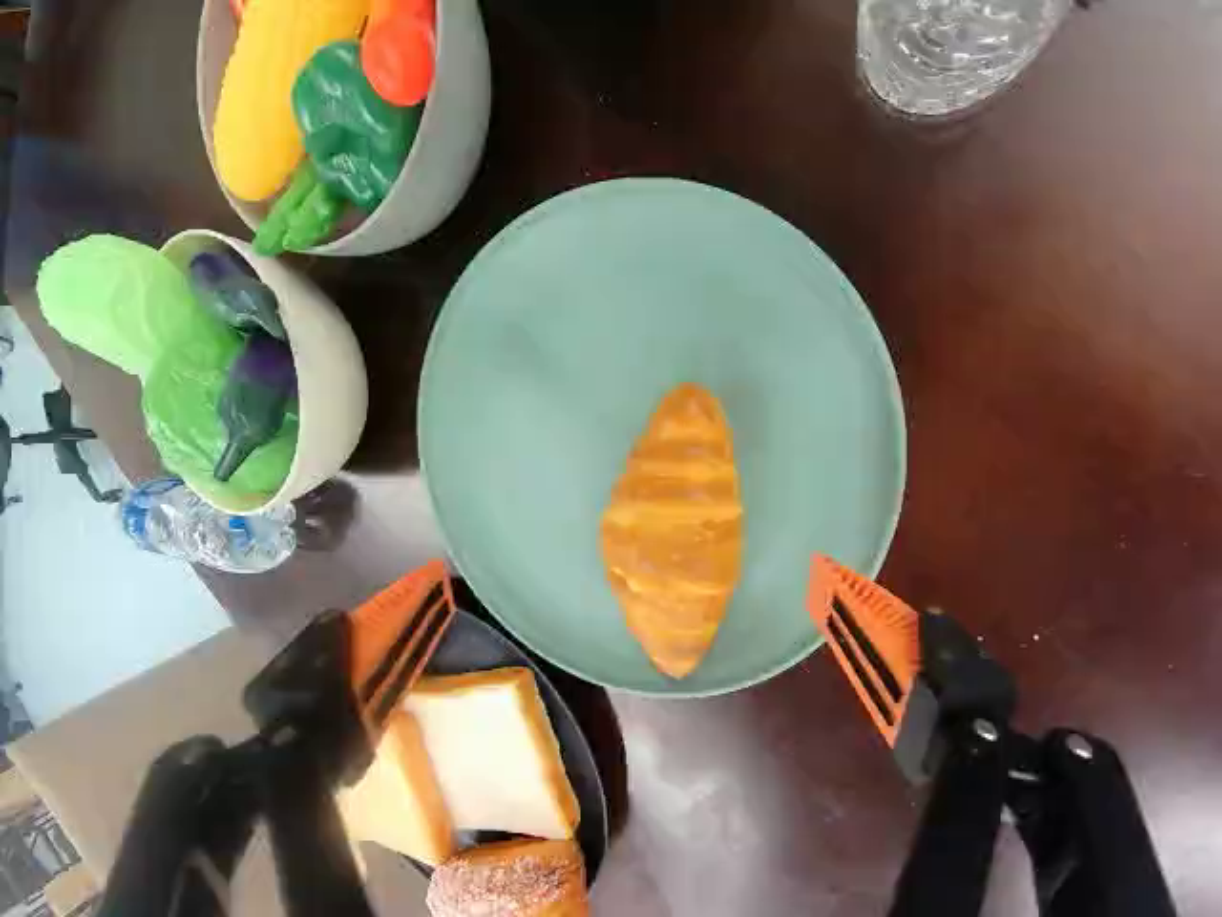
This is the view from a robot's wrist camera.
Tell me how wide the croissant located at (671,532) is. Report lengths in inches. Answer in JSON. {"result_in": 2.5}
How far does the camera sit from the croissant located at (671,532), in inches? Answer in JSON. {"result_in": 7.6}
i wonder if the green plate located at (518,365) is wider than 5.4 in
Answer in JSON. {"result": true}
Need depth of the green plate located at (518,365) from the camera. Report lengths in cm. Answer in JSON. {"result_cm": 24.2}
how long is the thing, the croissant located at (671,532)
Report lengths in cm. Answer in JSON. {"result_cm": 13.4}
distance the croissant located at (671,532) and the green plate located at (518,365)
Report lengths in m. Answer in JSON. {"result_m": 0.123}
